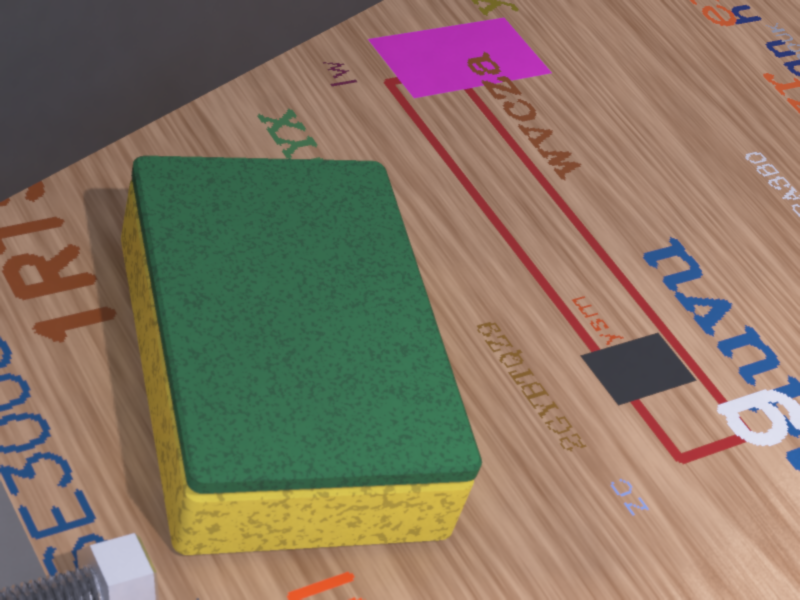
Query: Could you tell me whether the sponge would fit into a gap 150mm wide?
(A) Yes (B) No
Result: A
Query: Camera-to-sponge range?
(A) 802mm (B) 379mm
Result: B
